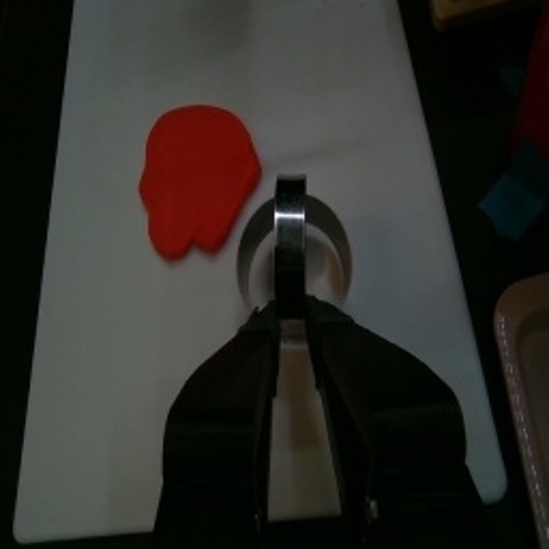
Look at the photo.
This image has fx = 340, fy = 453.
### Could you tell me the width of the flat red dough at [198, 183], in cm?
8.5 centimetres

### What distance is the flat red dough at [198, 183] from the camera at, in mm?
220 millimetres

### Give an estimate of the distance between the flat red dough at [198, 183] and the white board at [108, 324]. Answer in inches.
3.6 inches

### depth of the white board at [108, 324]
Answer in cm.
22.2 centimetres

